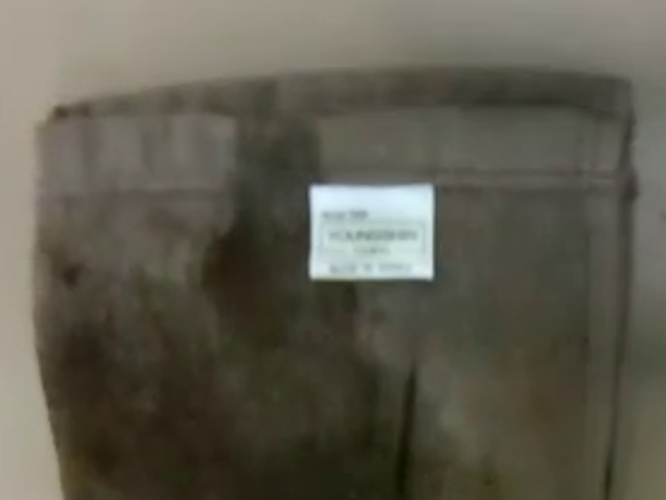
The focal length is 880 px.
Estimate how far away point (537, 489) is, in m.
0.22
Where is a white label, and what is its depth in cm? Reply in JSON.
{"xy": [369, 229], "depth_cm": 21.4}
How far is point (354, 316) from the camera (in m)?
0.22
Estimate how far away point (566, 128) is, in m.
0.20
